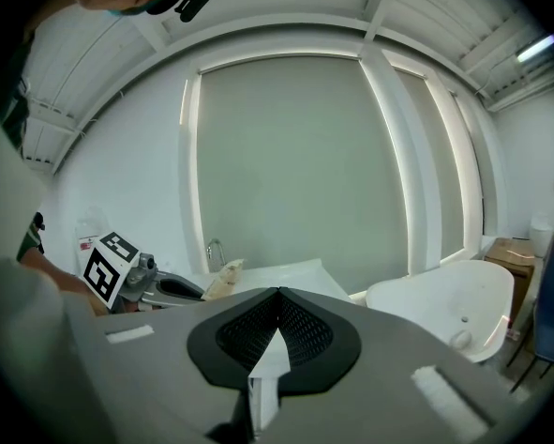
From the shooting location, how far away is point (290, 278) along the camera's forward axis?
2.341 feet

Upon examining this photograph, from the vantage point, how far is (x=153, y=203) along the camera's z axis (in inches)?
30.14

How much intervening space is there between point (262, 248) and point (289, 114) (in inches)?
37.79

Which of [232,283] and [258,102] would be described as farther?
[258,102]

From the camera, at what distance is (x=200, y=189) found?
2.990 feet

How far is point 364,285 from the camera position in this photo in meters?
0.907

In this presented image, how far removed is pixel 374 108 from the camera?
0.838m

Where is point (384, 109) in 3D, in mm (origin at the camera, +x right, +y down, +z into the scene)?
(894, -941, 811)

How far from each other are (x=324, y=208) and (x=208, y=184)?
2.626ft

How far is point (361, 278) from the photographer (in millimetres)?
905

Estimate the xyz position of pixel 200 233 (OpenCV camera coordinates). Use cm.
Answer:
(-52.8, 7.8, 91.0)

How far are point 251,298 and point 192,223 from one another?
94.2 cm

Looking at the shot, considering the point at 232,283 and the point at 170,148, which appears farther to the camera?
the point at 170,148

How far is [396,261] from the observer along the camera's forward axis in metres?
0.891

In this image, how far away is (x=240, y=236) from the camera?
91.5 cm

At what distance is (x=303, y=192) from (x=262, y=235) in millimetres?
376

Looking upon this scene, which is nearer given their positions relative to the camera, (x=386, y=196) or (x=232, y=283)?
(x=232, y=283)

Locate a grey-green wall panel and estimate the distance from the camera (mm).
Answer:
(280, 163), 886 mm
